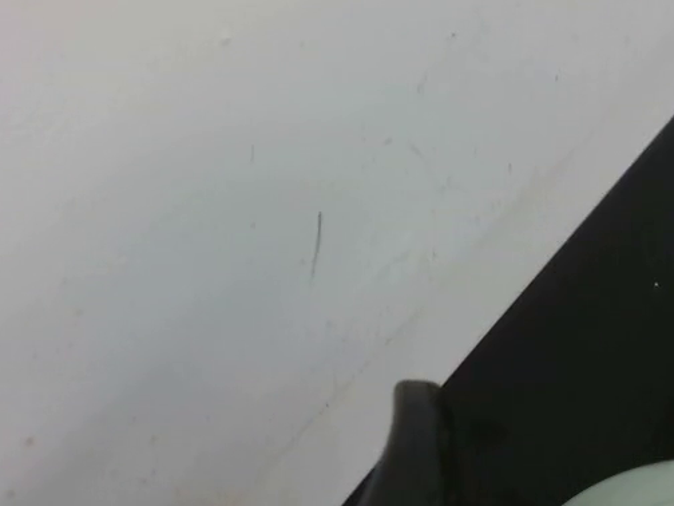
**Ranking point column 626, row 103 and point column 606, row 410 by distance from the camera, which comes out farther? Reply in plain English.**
Point column 626, row 103 is deeper.

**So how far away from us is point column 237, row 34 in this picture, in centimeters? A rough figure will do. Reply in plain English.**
Approximately 22 centimeters.

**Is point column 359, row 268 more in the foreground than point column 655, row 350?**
yes

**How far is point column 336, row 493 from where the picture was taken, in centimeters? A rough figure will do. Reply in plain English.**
39 centimeters or so.

